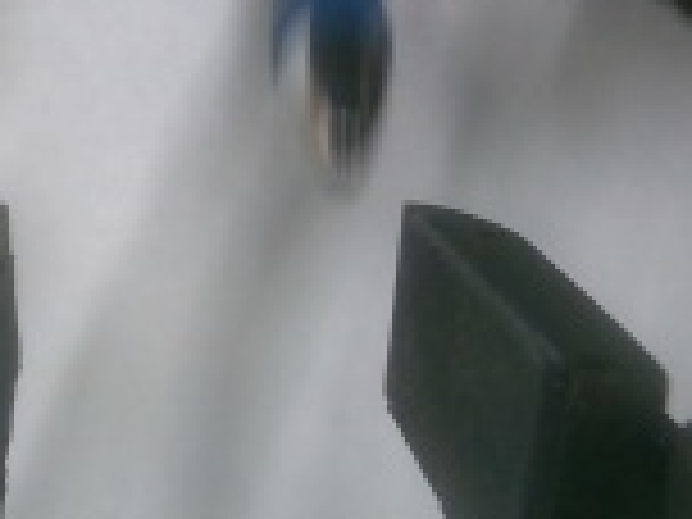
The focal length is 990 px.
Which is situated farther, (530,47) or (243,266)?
(530,47)

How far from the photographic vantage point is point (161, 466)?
0.165 metres

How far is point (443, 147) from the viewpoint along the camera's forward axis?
21.2 cm

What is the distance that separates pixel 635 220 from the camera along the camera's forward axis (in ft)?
0.734

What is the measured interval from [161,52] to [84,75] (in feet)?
0.056

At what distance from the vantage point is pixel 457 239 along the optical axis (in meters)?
0.097

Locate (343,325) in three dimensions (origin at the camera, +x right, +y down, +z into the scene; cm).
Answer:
(-0.1, 1.2, 18.8)

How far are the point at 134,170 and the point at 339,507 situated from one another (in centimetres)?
7.0

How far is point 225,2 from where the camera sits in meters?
0.204

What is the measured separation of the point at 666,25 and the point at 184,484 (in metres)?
0.158

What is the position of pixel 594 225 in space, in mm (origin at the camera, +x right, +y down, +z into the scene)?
(49, -7, 219)

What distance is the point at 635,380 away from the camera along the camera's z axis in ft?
0.255

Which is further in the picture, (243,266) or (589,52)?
(589,52)

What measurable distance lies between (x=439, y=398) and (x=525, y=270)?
0.047 ft

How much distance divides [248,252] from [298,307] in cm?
1.4

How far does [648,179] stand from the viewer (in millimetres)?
229

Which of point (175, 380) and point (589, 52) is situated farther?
point (589, 52)

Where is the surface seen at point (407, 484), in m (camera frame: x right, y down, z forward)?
(0.010, 0.040, 0.182)

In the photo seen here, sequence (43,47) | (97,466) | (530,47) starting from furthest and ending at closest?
1. (530,47)
2. (43,47)
3. (97,466)

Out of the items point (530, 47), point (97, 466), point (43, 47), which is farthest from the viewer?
point (530, 47)

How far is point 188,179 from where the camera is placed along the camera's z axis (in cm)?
18.6

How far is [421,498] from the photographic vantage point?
18.2cm
